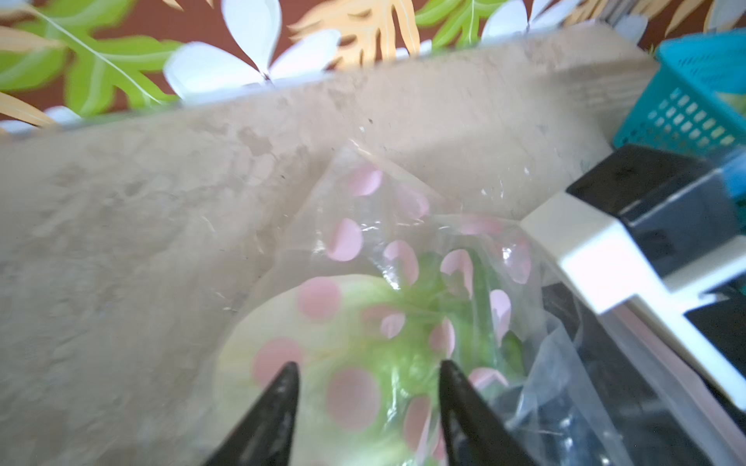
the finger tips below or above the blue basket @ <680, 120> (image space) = below
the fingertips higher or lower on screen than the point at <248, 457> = higher
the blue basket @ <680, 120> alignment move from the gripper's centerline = right by 33.2 cm / up by 6.0 cm
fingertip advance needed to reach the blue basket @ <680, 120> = 23.8 cm
